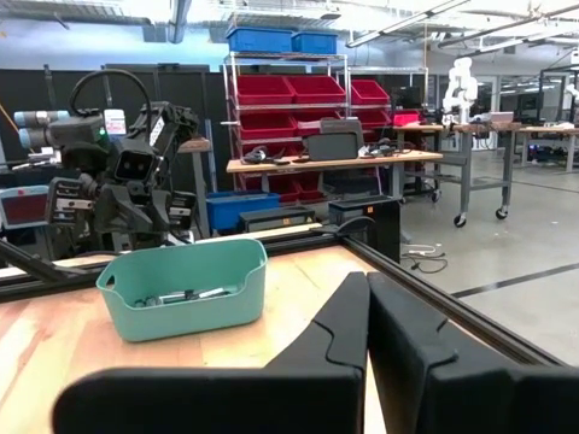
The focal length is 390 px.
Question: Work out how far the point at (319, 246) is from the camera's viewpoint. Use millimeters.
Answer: Approximately 792 mm.

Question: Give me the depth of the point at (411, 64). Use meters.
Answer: It's roughly 5.161 m from the lens.

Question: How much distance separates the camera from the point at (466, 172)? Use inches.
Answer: Estimated at 136.8 in.

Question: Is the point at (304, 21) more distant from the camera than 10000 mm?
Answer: no

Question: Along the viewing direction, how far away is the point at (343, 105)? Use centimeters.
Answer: It's 350.7 cm away.

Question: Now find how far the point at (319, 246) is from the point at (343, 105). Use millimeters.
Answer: I get 2949 mm.

